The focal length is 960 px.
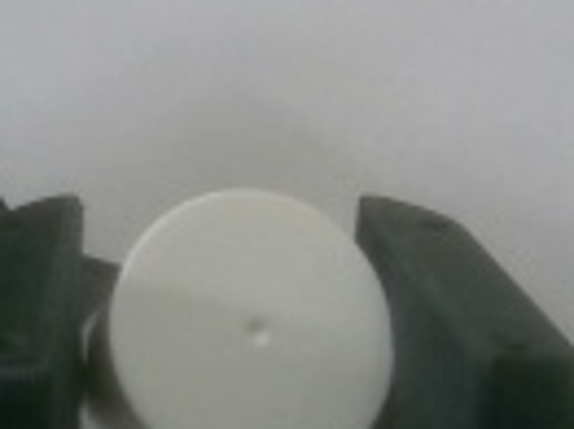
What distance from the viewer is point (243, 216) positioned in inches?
3.58

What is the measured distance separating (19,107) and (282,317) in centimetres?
24.3

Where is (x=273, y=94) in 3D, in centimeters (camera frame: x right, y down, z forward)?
(-0.4, -3.0, 24.2)

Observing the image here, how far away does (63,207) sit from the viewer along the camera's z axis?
104 mm

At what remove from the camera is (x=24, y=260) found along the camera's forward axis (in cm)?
8.7

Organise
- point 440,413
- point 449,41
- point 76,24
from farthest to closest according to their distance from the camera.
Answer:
1. point 76,24
2. point 449,41
3. point 440,413

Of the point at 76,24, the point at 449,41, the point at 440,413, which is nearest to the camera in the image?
the point at 440,413

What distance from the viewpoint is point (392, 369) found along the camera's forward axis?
9.1 centimetres

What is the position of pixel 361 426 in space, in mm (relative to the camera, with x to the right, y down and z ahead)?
(6, 19, 87)

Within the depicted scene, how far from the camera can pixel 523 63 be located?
0.671ft

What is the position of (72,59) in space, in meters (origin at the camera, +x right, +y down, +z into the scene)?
(-0.072, -0.052, 0.311)

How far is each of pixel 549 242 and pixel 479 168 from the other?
24 mm

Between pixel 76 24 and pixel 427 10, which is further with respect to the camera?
pixel 76 24

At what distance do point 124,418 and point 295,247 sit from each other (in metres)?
0.022

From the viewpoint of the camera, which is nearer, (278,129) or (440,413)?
(440,413)

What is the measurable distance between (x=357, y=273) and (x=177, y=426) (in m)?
0.022

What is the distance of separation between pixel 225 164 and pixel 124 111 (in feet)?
0.174

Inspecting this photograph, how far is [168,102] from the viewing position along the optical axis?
26.5 cm

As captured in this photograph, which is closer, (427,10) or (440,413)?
(440,413)

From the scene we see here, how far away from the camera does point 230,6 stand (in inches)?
10.93

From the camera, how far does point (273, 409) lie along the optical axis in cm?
8.6

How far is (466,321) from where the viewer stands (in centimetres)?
7.9

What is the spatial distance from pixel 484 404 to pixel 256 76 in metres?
0.185
